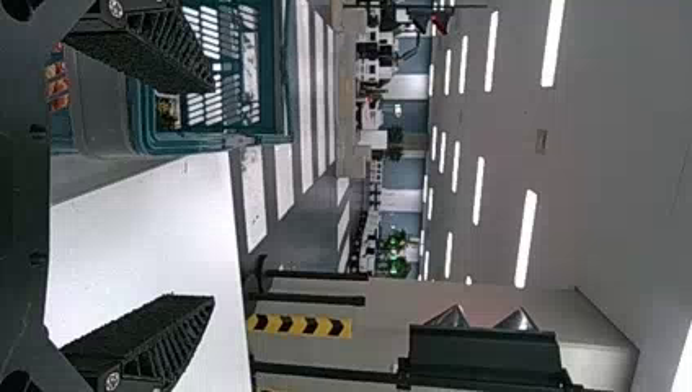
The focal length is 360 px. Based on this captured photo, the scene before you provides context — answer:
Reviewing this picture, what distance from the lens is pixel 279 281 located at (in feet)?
10.62

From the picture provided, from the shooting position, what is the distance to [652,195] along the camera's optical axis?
2224mm

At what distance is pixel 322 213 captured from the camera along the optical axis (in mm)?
5498

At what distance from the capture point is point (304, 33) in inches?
161.02

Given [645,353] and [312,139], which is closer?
[645,353]

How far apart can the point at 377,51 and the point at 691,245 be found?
25.690ft

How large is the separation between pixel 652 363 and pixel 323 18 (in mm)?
5226

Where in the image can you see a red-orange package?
(57, 85)

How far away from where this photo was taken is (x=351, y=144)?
7374 mm

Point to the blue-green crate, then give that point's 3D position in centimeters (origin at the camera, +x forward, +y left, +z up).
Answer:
[142, 121], at (19.5, 11.3, 4.0)

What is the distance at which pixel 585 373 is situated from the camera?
93.41 inches

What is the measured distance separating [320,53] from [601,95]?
3484 mm

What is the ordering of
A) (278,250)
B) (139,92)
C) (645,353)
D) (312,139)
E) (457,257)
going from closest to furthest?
(139,92)
(645,353)
(278,250)
(312,139)
(457,257)

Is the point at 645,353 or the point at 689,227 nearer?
the point at 689,227

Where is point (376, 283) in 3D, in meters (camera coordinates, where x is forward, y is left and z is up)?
(3.206, -0.271, -0.806)

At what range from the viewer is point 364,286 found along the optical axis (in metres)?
3.14

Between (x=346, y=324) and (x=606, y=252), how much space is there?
6.669 feet

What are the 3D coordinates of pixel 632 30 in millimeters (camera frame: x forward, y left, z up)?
(2470, -2015, 1157)

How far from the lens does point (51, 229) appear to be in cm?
31.4
